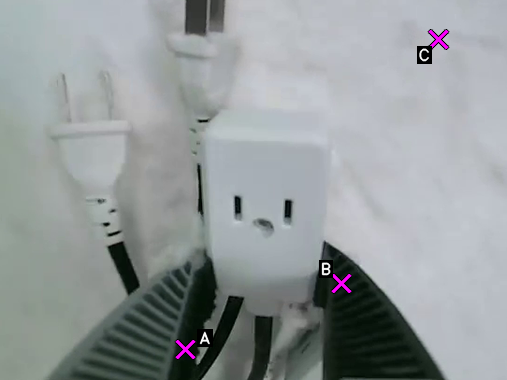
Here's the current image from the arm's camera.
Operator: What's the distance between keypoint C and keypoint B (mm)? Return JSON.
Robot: {"answer_mm": 76}
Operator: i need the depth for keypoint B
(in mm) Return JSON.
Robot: {"answer_mm": 107}
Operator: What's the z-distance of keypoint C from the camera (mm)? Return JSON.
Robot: {"answer_mm": 123}
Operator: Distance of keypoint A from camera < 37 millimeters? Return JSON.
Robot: {"answer": false}
